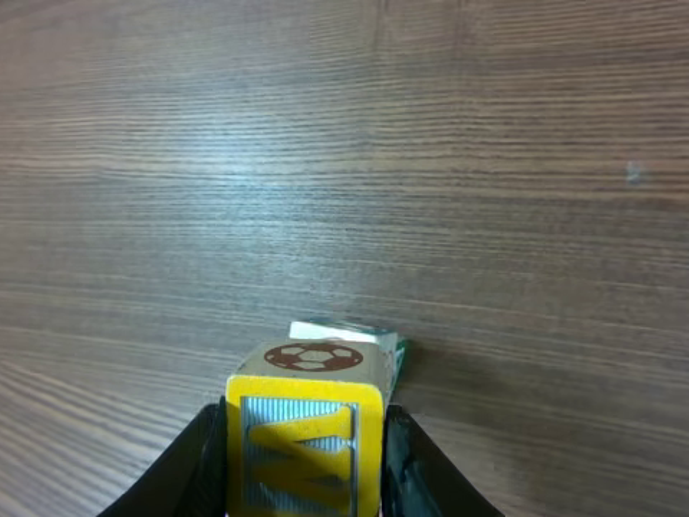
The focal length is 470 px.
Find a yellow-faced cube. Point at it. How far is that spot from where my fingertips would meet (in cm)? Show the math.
Where the fingertips would meet: pixel (304, 428), depth ~ 9.5 cm
Yellow-faced cube: pixel (307, 387), depth ~ 8.2 cm
Ahead = object depth - fingertip depth = 8.2 - 9.5 = -1.3 cm
Right of the fingertips ~ 0.1 cm
Down from the fingertips ~ -1.2 cm
Straight-line distance = sqrt(ahead**2 + right**2 + down**2) = sqrt((-1.3)**2 + 0.1**2 + (-1.2)**2) = 1.8 cm
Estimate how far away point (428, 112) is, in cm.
20.4
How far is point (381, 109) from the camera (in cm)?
21.3
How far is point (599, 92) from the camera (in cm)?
17.9
